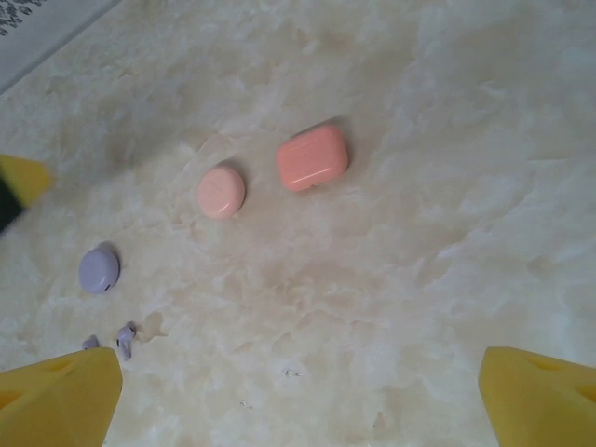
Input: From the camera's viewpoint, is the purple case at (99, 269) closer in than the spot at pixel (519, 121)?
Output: no
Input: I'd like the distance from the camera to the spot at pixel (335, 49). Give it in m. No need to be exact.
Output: Close to 0.32 metres.
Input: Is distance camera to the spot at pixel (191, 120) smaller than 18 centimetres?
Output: no
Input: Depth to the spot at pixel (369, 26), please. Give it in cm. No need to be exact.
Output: The camera is 31 centimetres from the spot at pixel (369, 26).
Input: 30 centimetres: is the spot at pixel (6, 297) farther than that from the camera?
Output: yes
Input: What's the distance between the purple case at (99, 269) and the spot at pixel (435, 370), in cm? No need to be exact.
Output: Around 34 centimetres.
